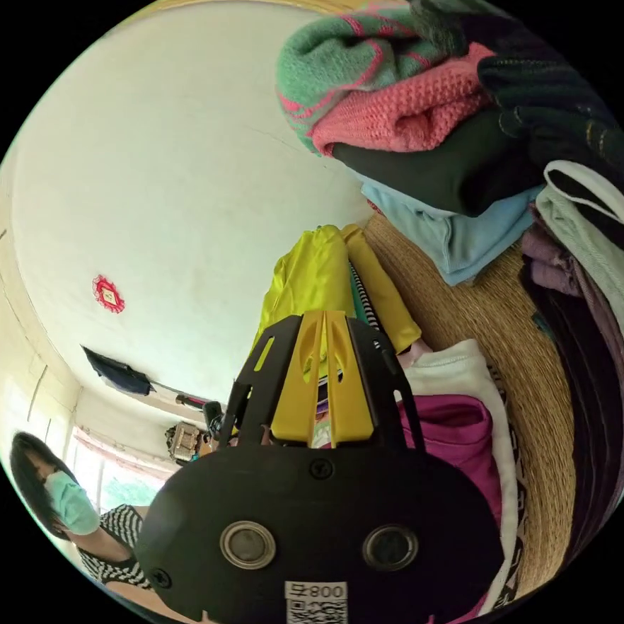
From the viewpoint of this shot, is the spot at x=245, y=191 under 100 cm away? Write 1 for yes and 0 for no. 1
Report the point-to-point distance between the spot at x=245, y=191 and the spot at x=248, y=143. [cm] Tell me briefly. Around 19.3 cm, point to point.
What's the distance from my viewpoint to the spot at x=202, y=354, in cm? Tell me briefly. 138.9 cm from the camera.
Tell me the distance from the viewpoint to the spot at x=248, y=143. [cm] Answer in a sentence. It's roughly 55.7 cm from the lens.
